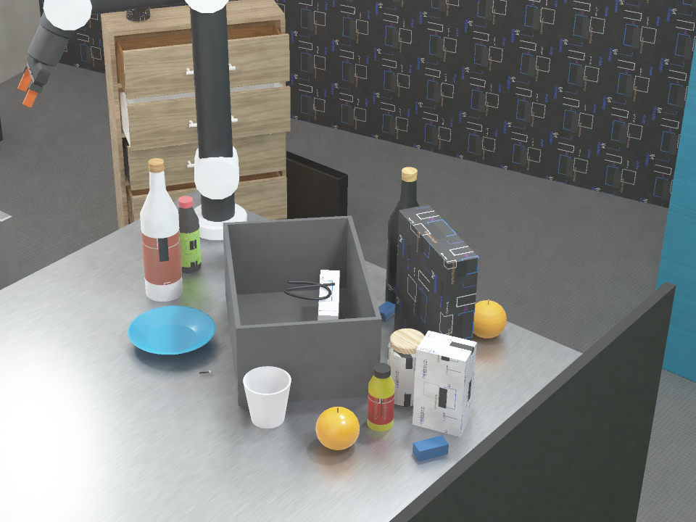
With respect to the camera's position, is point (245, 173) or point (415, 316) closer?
point (415, 316)

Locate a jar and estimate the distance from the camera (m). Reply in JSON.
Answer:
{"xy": [404, 363], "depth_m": 2.397}

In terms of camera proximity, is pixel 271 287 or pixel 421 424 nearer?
pixel 421 424

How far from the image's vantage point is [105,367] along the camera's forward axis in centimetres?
254.1

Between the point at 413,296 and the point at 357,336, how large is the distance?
159mm

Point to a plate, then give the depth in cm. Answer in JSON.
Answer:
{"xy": [171, 330], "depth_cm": 264.6}

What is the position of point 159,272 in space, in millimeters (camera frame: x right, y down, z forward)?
(-381, 24, 2705)

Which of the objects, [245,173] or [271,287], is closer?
[271,287]

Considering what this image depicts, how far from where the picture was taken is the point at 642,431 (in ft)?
8.371

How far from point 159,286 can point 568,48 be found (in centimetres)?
254.0

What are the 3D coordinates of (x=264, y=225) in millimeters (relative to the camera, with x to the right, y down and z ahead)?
(-168, -72, 2686)

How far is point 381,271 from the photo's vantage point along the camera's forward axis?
285.5 centimetres

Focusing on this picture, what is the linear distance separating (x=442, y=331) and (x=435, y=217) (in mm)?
217

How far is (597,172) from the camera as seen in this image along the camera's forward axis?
4.996m

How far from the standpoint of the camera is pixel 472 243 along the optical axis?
468.9cm

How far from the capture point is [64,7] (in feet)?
8.860

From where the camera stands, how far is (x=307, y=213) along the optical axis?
15.248 feet

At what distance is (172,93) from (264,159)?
42.2cm

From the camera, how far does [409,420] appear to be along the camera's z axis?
7.939 ft
